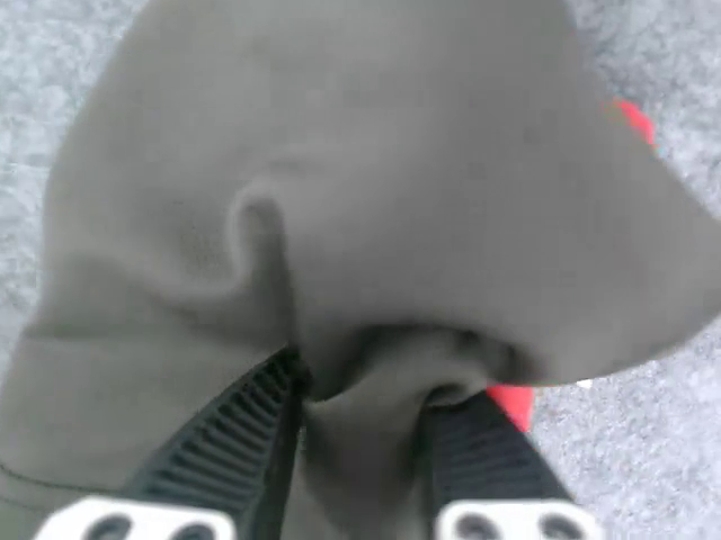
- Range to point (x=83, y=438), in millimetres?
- The depth is 156mm.
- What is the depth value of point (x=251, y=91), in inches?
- It's roughly 5in from the lens.
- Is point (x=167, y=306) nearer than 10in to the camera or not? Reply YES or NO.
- YES.
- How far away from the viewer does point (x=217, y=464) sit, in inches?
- Approximately 3in.
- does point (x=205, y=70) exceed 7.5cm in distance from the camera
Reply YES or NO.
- YES.
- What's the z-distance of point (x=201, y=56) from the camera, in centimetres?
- Looks like 13cm.
